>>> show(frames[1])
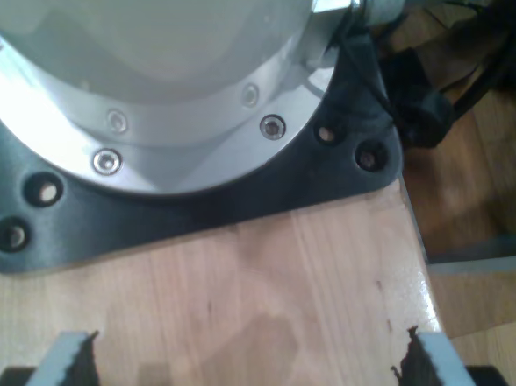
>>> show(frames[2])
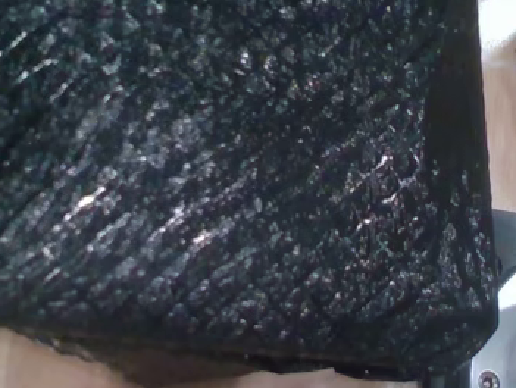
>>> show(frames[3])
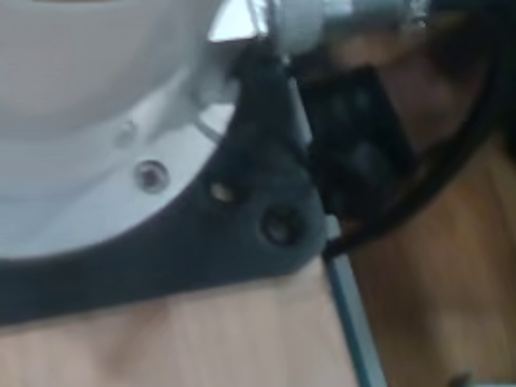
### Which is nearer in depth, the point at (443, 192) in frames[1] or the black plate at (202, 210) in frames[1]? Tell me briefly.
The black plate at (202, 210) in frames[1] is closer.

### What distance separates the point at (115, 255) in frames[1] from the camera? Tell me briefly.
The point at (115, 255) in frames[1] sits about 18.0cm away.

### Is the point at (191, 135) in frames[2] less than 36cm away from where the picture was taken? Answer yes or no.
Yes.

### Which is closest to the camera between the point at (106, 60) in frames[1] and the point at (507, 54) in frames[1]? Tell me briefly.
Going with the point at (106, 60) in frames[1].

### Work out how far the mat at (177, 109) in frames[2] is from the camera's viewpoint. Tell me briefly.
24.3cm from the camera.

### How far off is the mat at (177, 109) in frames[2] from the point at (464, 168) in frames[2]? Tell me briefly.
8.8cm or so.

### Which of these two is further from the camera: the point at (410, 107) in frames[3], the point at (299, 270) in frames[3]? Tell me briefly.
The point at (410, 107) in frames[3] is more distant.

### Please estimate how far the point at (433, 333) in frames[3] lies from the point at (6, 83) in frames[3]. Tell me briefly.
91.5cm or so.

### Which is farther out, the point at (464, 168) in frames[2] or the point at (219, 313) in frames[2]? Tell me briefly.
Looks like the point at (464, 168) in frames[2].

